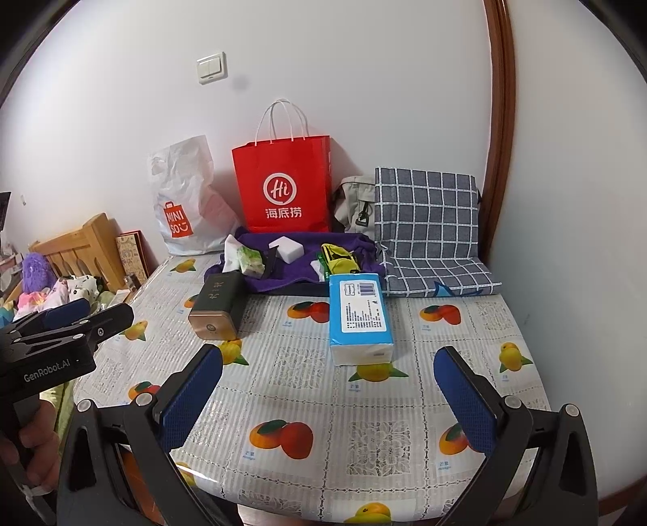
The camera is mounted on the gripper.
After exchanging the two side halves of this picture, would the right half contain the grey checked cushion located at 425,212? No.
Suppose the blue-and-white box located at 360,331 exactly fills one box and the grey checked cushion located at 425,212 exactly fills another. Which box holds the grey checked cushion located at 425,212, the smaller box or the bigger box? The bigger box.
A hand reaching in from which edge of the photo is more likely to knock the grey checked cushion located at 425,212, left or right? Right.
